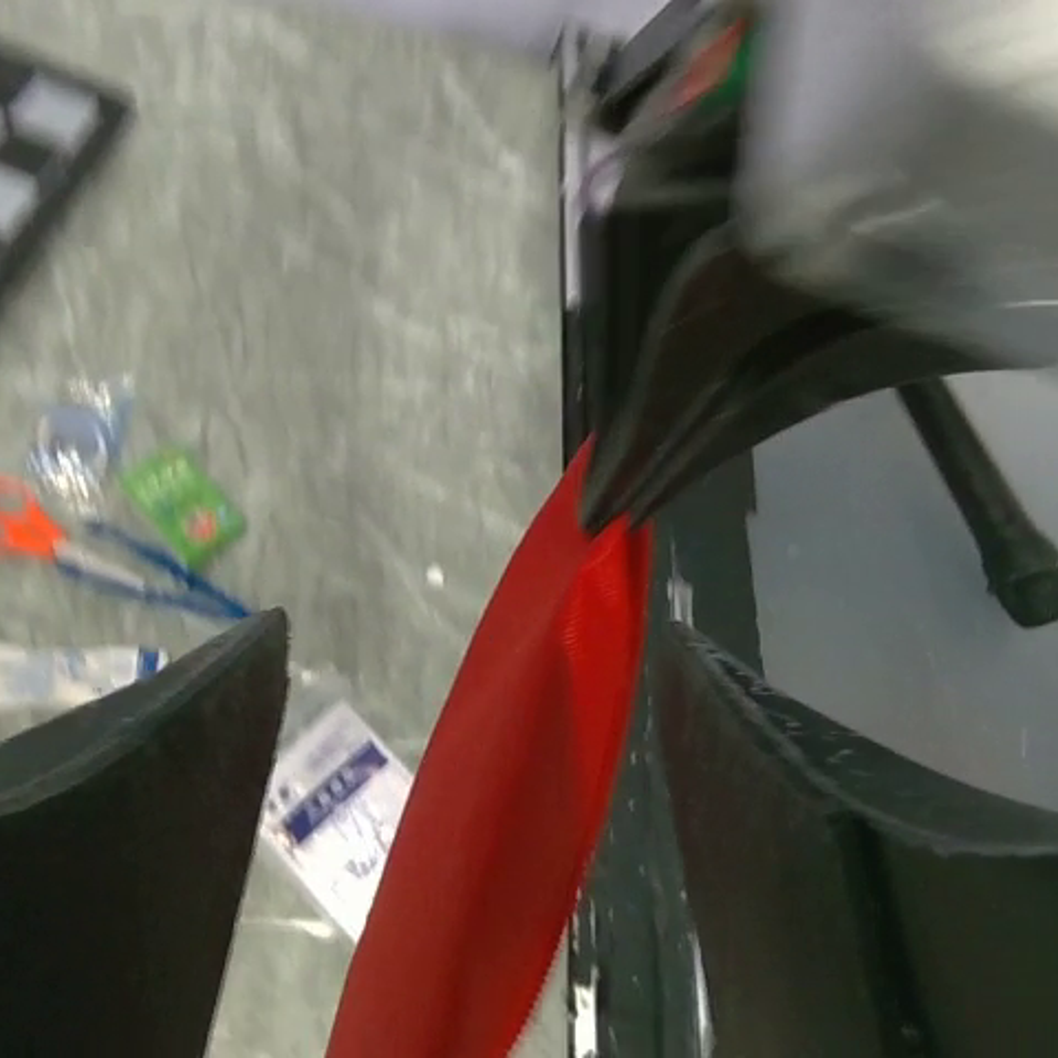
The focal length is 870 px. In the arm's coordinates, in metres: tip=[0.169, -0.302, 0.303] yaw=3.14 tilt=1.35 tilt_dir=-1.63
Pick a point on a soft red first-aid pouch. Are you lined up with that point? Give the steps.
Soft red first-aid pouch: at (510, 803)
Spot straight below the gripper: (347, 834)
Error right in the picture ≈ 0.020 m
Error up in the picture ≈ -0.019 m, ignoring height (the point only appears above the landing spot because of the viewpoint)
Picture right, in the arm's axes = (cos(yaw), sin(yaw)) = (cos(3.14), sin(3.14)) = (-1.000, 0.002)
Picture up, in the arm's axes = (-sin(yaw), cos(yaw)) = (-0.002, -1.000)
Move = error right * picture right + error up * picture up = 0.020 * (-1.000, 0.002) + (-0.019) * (-0.002, -1.000) = (-0.020, 0.019) m
New position = tip + move = (0.169, -0.302) + (-0.020, 0.019) = (0.149, -0.283) m
Length of the move = sqrt((-0.020)^2 + 0.019^2) = 0.028 m
Lined up (within 0.02 m)? 0.028 >= 0.02, so no
